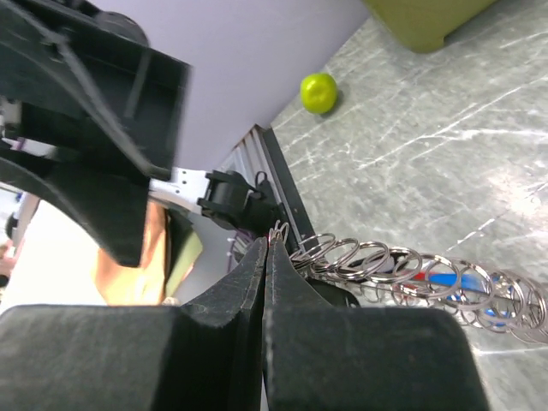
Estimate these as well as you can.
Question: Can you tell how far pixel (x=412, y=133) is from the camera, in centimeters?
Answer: 49.4 cm

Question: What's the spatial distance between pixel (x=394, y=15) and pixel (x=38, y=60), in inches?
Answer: 18.3 in

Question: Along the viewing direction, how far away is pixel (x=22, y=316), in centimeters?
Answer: 3.4 cm

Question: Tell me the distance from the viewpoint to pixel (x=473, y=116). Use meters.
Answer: 0.434 m

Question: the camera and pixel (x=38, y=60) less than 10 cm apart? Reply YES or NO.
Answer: NO

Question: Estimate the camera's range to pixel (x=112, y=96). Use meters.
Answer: 0.164 m

